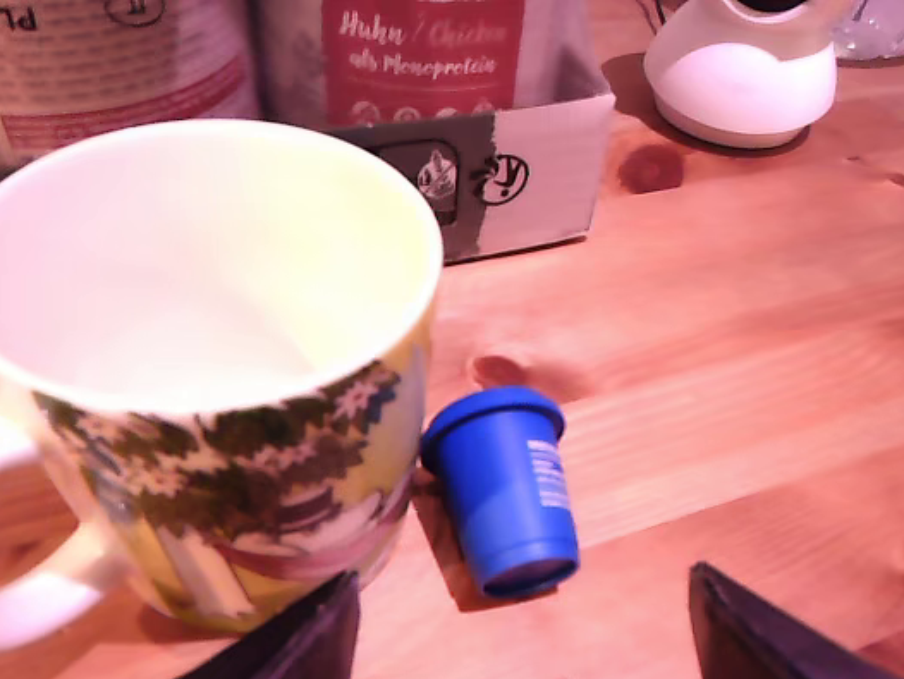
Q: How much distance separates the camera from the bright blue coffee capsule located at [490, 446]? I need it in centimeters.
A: 17.6 cm
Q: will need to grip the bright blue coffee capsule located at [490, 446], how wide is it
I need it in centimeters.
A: 2.8 cm
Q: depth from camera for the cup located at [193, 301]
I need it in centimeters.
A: 18.3 cm
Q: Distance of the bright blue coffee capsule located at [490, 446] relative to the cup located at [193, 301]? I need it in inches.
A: 3.0 in
